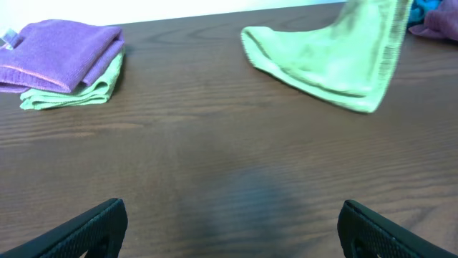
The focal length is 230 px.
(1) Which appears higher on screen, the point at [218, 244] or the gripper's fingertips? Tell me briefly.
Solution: In the photo, the gripper's fingertips appear higher than the point at [218, 244].
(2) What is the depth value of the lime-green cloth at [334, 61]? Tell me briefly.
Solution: Approximately 33.6 cm.
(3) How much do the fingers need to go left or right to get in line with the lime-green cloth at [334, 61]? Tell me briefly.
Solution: From here, 15.1 cm to the right.
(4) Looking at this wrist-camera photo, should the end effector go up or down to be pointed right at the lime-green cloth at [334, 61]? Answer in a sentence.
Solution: Camera frame says up.
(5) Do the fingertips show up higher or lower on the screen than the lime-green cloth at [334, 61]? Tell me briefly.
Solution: The fingertips are lower in the picture.
